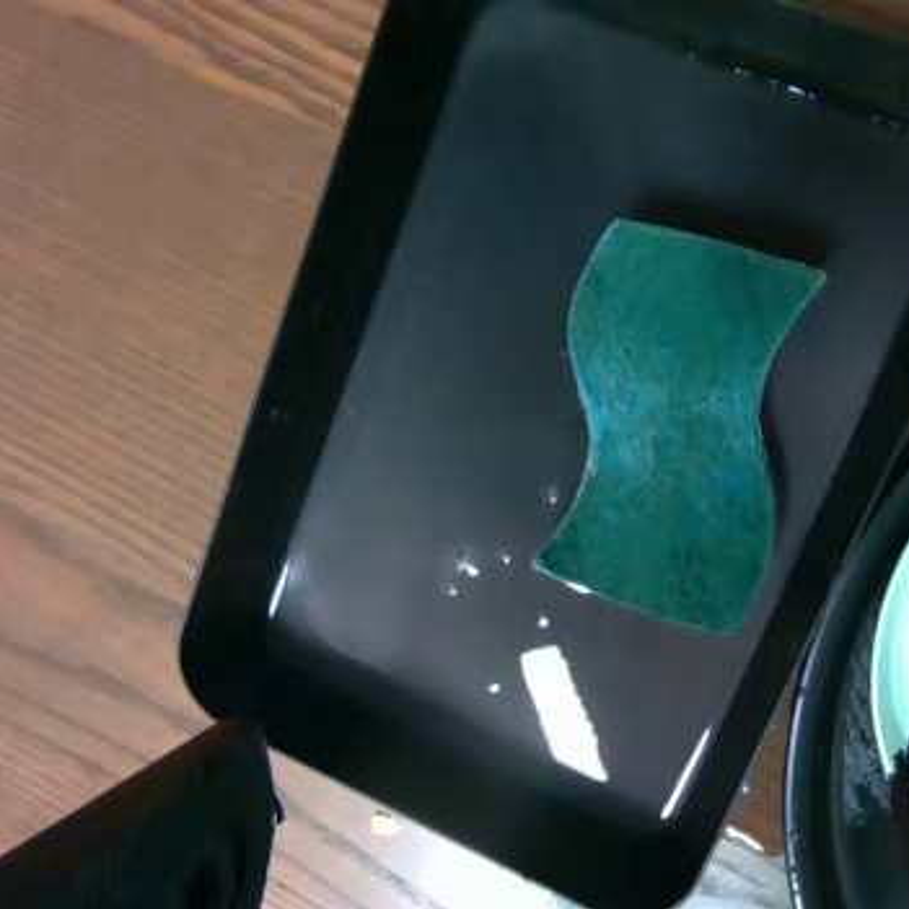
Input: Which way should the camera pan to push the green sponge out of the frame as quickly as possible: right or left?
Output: left
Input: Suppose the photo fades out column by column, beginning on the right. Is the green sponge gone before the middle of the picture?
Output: yes
